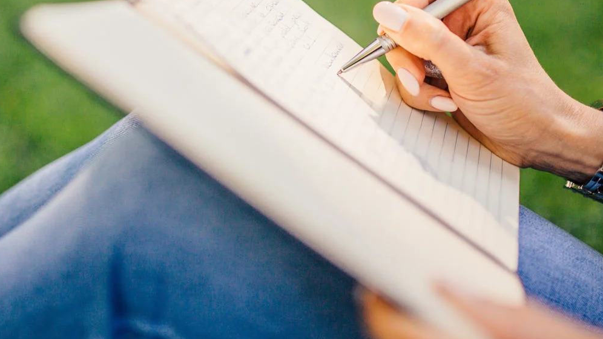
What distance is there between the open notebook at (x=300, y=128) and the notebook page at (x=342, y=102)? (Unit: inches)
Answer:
1.7 in
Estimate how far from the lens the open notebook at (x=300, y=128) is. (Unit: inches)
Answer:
11.8 in
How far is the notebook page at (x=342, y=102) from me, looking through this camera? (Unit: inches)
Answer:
13.3 in
